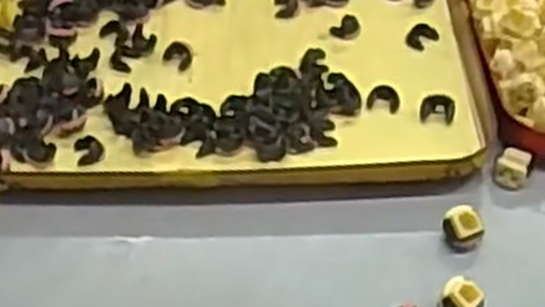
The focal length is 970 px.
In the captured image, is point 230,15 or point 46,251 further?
point 230,15

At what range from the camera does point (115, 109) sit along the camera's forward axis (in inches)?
17.90

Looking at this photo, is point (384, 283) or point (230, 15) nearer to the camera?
point (384, 283)

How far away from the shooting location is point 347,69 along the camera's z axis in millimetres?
483

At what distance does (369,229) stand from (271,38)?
13.6cm

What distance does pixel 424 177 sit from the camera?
0.422 m

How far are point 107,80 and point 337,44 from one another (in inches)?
4.71

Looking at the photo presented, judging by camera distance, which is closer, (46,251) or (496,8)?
(46,251)

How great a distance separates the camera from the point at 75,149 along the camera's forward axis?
43.8 cm

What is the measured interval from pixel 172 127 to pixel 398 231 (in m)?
0.112

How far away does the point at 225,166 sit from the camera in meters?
0.429

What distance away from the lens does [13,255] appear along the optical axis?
1.310ft

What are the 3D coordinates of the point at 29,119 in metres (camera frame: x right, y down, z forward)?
(-0.114, -0.016, 0.447)

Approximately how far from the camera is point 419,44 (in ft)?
1.626

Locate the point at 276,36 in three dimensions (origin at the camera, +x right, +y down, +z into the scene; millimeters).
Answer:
(2, -61, 505)

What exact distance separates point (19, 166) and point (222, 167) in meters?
0.092

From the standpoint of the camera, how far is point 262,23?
51.3 centimetres

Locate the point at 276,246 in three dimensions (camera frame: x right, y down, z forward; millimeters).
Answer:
(1, 39, 406)

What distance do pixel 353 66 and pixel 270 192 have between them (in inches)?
3.83

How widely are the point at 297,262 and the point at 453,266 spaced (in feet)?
0.210

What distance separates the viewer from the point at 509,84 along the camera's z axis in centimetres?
44.9
